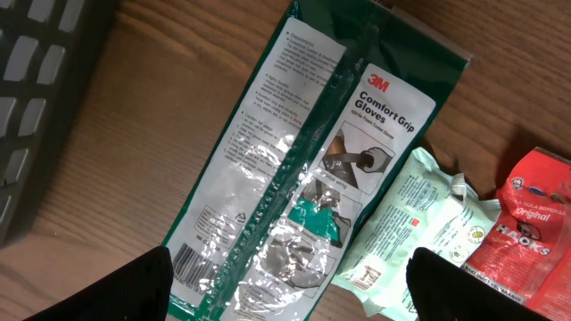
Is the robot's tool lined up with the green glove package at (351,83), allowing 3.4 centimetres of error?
no
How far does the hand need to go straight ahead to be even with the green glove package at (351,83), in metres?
~0.144 metres
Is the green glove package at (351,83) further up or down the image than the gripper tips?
up
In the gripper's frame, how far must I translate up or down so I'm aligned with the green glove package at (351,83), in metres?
up 0.030 metres
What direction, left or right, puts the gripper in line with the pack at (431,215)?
right
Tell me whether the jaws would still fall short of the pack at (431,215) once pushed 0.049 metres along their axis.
yes
